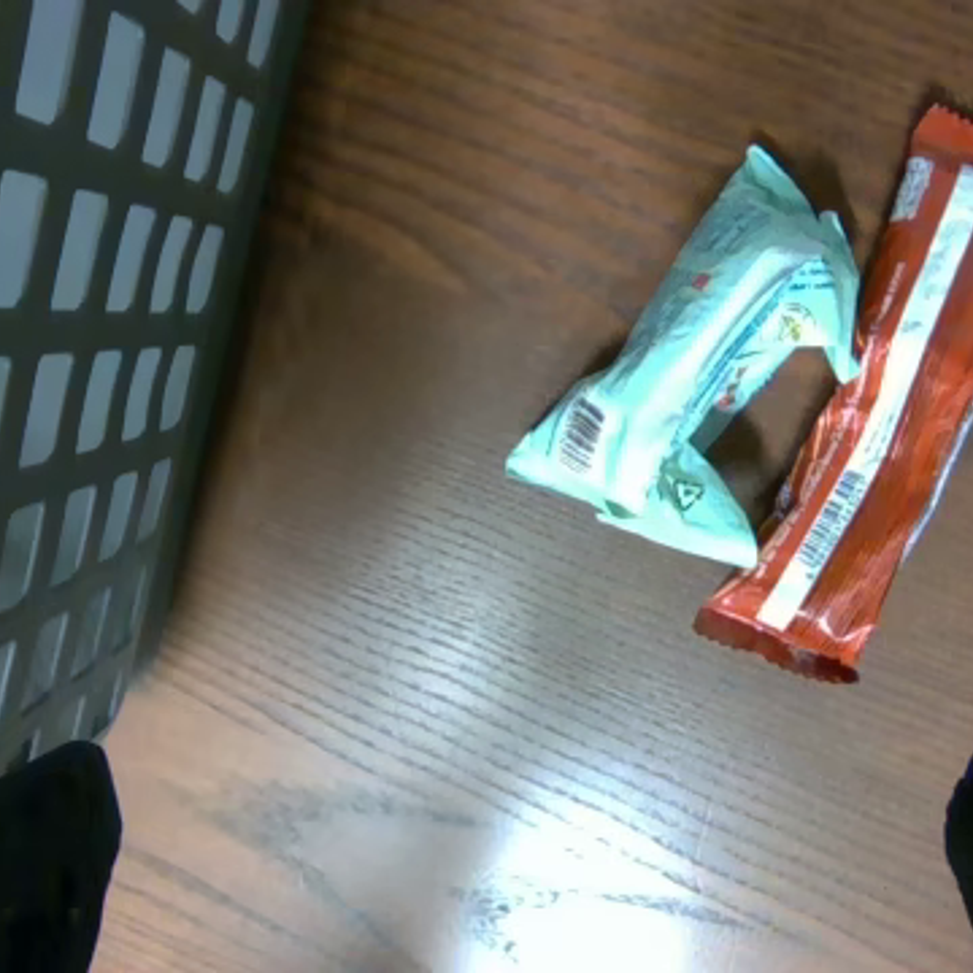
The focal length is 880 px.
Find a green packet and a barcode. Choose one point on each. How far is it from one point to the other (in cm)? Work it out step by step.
Green packet: at (755, 295), depth ≈ 23.9 cm
Barcode: at (582, 428), depth ≈ 26.2 cm
Offset in the image plane ≈ 5.7 cm
Depth offset = 26.2 − 23.9 = 2.3 cm
Straight-line distance = √(offset in the image plane² + depth offset²) = √(5.7² + 2.3²) = 6.1 cm
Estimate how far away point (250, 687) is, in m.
0.331
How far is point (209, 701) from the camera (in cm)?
33.5
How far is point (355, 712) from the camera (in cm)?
32.6
